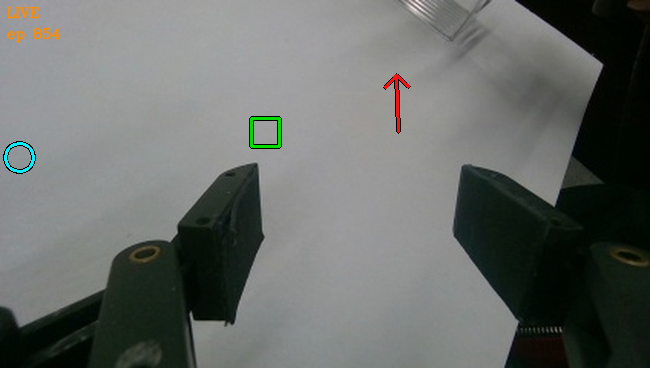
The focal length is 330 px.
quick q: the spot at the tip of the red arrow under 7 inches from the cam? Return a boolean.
false

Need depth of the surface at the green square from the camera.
around 8.3 inches

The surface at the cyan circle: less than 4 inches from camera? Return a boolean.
false

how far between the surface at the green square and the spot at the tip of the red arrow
around 5.6 inches

